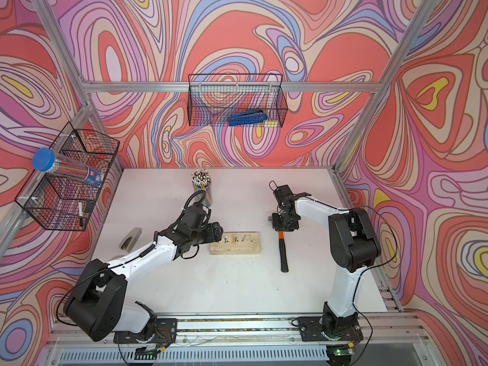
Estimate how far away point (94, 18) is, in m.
0.751
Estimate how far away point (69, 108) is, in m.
0.857
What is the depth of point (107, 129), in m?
1.070
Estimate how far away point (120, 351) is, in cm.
70.4
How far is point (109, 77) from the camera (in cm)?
89.9
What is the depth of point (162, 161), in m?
1.233
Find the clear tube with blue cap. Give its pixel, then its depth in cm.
(46, 159), 62.6 cm
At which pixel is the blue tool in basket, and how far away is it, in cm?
(258, 116), 87.9 cm
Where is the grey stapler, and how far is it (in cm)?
(128, 241), 92.6 cm
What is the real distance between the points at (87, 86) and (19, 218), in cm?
56.5
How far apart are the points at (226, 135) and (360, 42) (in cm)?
61.5
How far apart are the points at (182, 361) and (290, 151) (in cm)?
100.8
